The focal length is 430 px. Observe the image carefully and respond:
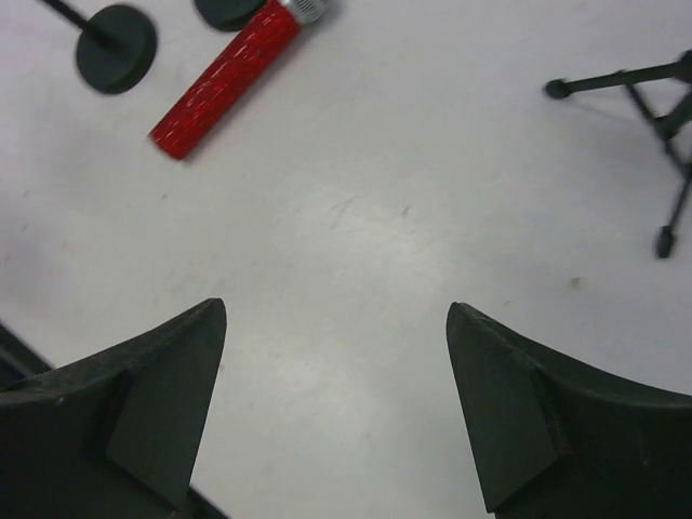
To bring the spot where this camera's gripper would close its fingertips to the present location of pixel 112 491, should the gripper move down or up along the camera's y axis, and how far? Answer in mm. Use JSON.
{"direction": "down", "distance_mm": 24}

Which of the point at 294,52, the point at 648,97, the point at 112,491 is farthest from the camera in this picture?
the point at 294,52

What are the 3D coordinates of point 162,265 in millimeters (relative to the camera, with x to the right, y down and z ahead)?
(-185, 8, 434)

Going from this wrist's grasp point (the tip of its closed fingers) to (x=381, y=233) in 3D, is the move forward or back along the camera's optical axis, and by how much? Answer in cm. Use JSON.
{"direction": "forward", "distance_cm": 22.3}

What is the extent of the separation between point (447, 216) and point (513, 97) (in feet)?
0.38

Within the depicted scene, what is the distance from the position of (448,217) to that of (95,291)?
374 millimetres

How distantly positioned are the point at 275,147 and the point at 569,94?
0.26 m

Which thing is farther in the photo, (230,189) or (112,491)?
(230,189)

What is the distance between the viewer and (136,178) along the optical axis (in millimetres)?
461

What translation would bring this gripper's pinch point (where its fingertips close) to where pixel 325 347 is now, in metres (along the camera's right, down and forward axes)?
(-0.013, 0.059, 0.222)

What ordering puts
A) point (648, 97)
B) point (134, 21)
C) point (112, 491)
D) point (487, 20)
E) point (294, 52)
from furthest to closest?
point (134, 21)
point (294, 52)
point (487, 20)
point (648, 97)
point (112, 491)

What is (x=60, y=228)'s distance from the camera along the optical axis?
48.4cm

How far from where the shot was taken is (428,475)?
33.1 centimetres

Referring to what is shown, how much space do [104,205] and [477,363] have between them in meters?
0.47

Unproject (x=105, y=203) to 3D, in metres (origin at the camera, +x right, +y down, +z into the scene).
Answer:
(-0.265, -0.060, 0.469)

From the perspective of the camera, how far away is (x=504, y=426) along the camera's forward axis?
3.83 inches

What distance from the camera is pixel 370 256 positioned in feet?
1.22

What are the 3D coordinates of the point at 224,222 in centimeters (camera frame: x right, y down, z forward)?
(-11.8, -3.5, 42.0)

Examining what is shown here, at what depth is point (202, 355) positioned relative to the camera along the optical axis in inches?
4.92

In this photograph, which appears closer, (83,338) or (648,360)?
(648,360)

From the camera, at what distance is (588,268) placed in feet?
1.05

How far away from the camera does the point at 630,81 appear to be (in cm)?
28.5

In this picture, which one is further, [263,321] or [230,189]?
[230,189]

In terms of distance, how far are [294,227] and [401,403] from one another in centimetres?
18.1

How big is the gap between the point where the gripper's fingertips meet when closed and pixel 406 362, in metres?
0.22

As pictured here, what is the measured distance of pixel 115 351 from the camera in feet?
0.31

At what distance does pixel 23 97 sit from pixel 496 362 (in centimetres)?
66.0
